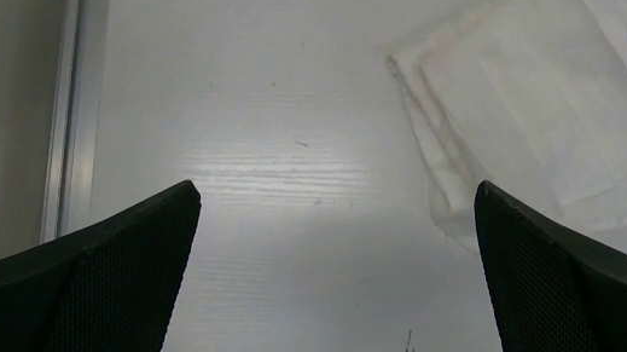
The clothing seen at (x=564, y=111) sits 0.343 meters from the gripper's fingertips.
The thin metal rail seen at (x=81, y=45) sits 0.381 meters from the gripper's fingertips.
